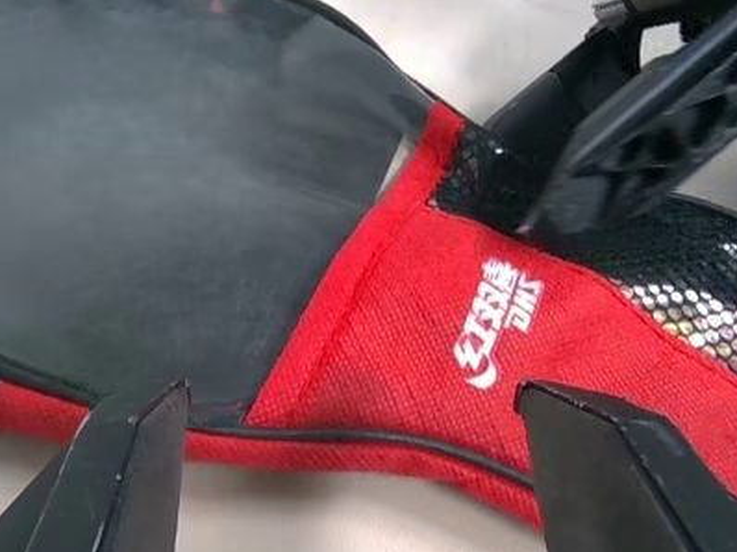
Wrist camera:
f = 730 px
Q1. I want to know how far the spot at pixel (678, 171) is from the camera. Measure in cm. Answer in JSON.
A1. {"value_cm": 17.7}

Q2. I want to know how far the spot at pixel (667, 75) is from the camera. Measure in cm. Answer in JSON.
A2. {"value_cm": 16.4}

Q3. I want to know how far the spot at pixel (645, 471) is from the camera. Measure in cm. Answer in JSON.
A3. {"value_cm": 7.3}

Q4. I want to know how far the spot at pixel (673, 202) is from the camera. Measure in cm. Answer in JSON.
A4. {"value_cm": 18.8}

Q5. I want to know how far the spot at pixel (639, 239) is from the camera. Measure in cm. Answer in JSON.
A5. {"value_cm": 18.0}

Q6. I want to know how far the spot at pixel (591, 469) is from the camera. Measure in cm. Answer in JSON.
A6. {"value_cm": 8.4}

